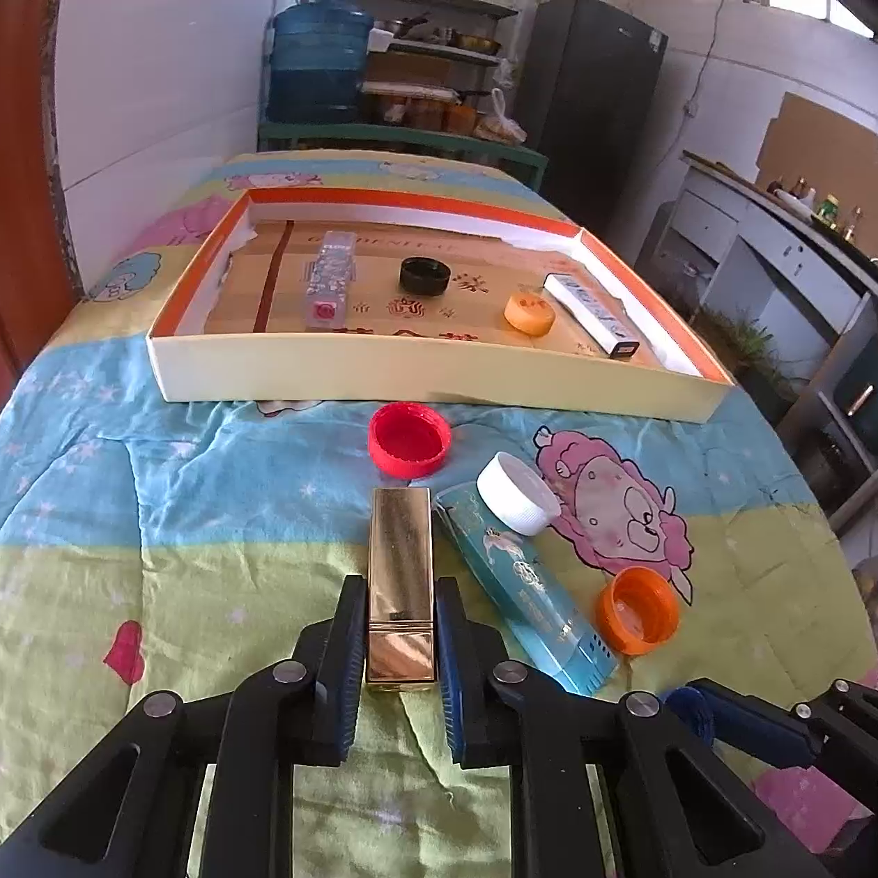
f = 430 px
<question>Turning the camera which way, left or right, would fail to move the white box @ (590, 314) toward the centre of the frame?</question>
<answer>left</answer>
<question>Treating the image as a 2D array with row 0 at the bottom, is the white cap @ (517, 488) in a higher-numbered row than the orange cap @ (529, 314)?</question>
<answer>no</answer>
